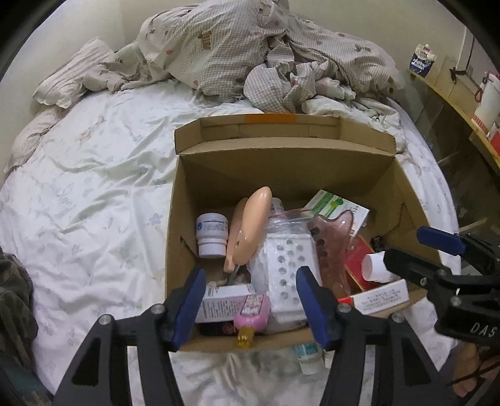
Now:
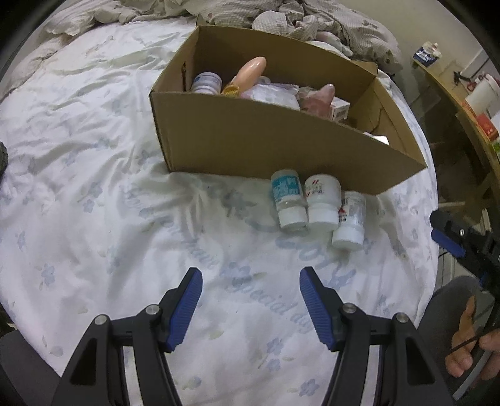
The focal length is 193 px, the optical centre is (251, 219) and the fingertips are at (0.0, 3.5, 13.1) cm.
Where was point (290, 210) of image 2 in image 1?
[310, 365]
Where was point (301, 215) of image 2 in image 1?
[319, 367]
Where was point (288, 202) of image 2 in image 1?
[307, 359]
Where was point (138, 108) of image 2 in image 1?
[148, 272]
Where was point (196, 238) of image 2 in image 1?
[235, 389]
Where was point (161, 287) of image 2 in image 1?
out of view
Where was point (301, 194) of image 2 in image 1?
[319, 352]
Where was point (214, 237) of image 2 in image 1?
[249, 388]
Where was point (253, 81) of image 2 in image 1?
[262, 229]
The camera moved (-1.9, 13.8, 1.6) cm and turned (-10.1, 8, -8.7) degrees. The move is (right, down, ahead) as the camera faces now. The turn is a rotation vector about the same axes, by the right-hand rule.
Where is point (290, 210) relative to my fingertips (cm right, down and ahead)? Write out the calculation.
In image 1: (310, 365)
Lens distortion: too large to triangulate
Estimated depth ≈ 17.2 cm
Right of the camera = (x - centre x) * depth / focal length = (290 - 251) * 17.2 / 193 = 3.5 cm
Down from the camera = (y - centre y) * depth / focal length = (210 - 219) * 17.2 / 193 = -0.8 cm
Offset = (right, down, depth) - fingertips = (3.5, -0.8, 17.2) - (0.0, 3.5, 13.1) = (3.5, -4.3, 4.1) cm
Would the fingertips close on that exact spot? no
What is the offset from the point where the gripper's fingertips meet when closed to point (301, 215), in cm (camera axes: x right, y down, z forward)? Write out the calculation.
In image 1: (319, 367)
Lens distortion: too large to triangulate
Estimated depth ≈ 17.0 cm
Right of the camera = (x - centre x) * depth / focal length = (301 - 251) * 17.0 / 193 = 4.4 cm
Down from the camera = (y - centre y) * depth / focal length = (215 - 219) * 17.0 / 193 = -0.4 cm
Offset = (right, down, depth) - fingertips = (4.4, -0.4, 17.0) - (0.0, 3.5, 13.1) = (4.4, -3.9, 3.9) cm
Would the fingertips close on that exact spot? no
